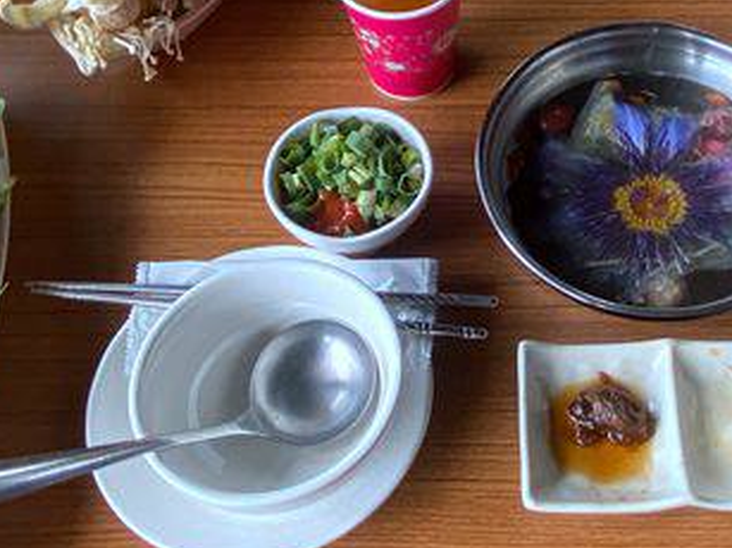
1. Estimate the distance that separates the chopstick pair near [396, 301] and the small white saucer near [246, 527]. Report lengths in millimeters.
126 millimeters
2. What's the range from the camera to the small white saucer near [246, 527] in millimeters?
536 millimeters
3. What gripper opening do I need for the chopstick pair near [396, 301] in millimeters?
16 millimeters
4. What's the physical length of the chopstick pair near [396, 301] in millimeters?
224 millimeters
